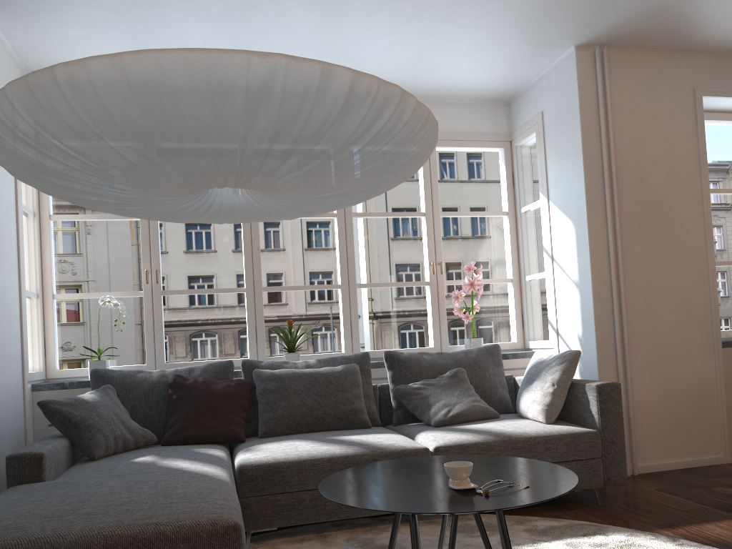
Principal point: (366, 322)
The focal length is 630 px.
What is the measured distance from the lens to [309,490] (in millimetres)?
3020

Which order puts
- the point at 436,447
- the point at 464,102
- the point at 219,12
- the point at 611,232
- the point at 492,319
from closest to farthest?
the point at 436,447 → the point at 219,12 → the point at 611,232 → the point at 464,102 → the point at 492,319

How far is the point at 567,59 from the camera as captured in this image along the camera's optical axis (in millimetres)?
4209

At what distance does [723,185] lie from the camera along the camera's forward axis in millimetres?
52813

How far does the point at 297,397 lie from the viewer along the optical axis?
12.1 ft

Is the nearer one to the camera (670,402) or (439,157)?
(670,402)

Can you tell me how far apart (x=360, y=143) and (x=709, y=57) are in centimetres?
372

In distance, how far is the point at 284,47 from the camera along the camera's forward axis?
3900 millimetres

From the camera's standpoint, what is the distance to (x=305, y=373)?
3.81m

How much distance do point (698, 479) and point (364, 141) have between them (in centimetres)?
321

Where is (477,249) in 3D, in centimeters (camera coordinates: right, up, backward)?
(953, 621, -5384)

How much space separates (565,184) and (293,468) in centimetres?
270

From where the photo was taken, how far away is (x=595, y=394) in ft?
11.2

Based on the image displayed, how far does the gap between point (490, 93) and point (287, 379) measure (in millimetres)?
2738

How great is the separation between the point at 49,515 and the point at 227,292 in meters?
2.54

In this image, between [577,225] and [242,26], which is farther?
[577,225]

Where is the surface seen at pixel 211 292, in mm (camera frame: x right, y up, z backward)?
(-1081, 206, -4436)

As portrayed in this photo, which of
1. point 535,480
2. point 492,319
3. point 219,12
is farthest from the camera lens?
point 492,319

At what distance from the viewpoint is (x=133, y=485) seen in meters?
2.44

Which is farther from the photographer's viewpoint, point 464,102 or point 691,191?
point 464,102

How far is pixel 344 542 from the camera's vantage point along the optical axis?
2.96 m

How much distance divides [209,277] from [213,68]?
59.5m

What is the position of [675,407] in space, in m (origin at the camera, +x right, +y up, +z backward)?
(2.04, -0.56, -4.16)
